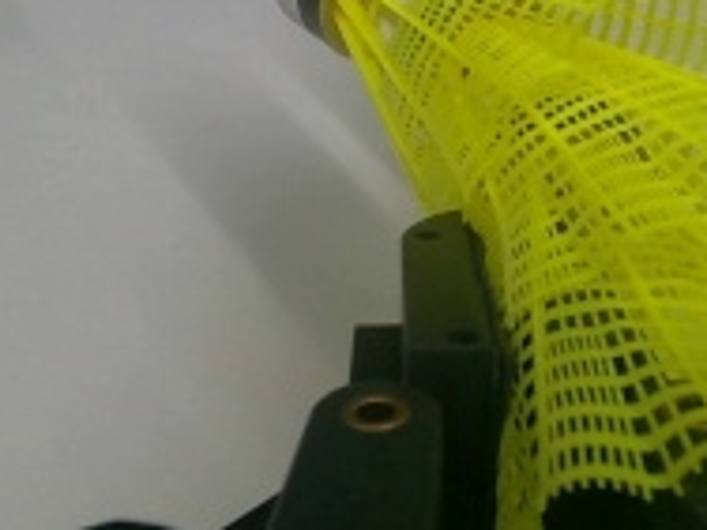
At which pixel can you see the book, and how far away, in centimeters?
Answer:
no book in view
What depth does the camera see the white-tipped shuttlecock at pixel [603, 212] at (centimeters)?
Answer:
about 8.4 centimeters
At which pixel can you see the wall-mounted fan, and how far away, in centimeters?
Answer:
not in view
